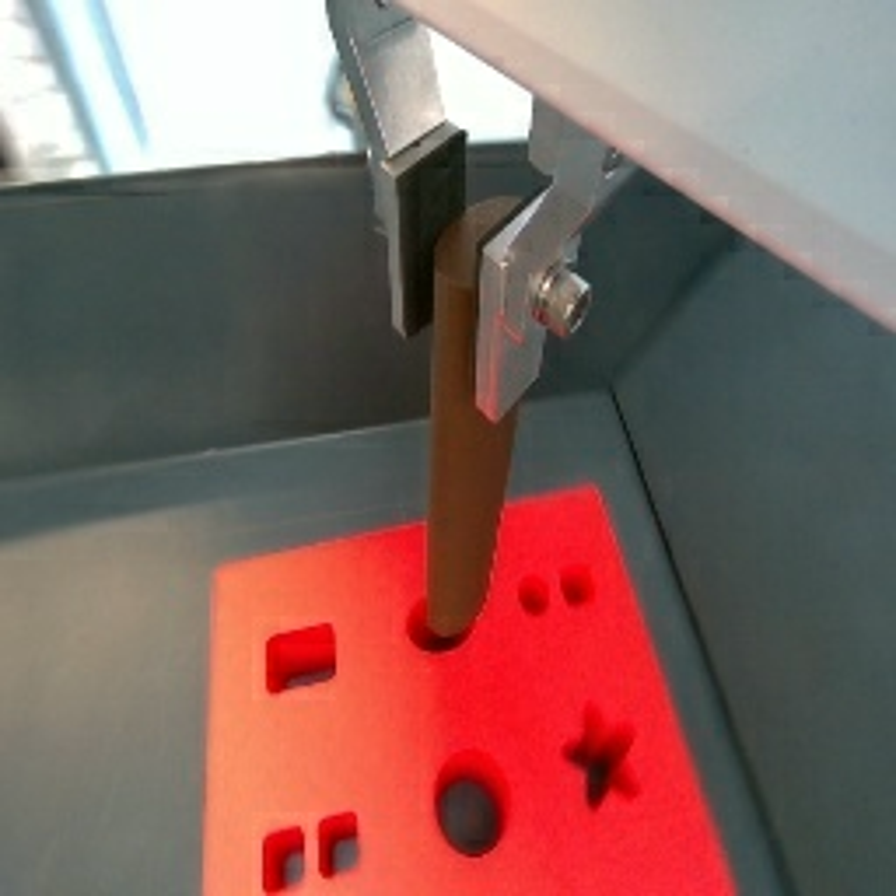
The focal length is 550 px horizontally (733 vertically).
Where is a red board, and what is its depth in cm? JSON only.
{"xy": [337, 740], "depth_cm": 26.4}
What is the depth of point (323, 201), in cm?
33.6
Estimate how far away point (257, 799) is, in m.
0.251
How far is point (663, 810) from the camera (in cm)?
25.4
